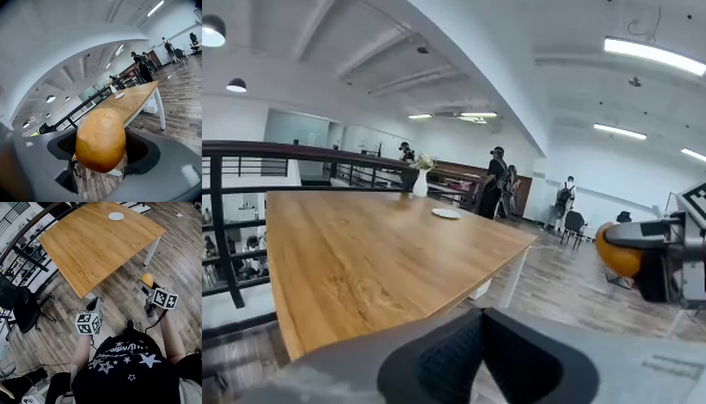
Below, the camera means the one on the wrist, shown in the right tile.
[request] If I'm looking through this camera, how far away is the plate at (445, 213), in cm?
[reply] About 95.4 cm
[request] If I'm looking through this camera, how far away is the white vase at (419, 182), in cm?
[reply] About 132.4 cm
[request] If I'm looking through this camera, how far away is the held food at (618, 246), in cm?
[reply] About 17.7 cm
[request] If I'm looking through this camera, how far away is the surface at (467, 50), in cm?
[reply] About 154.2 cm
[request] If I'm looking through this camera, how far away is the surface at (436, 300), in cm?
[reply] About 31.7 cm
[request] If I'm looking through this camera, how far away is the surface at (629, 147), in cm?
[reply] About 363.1 cm
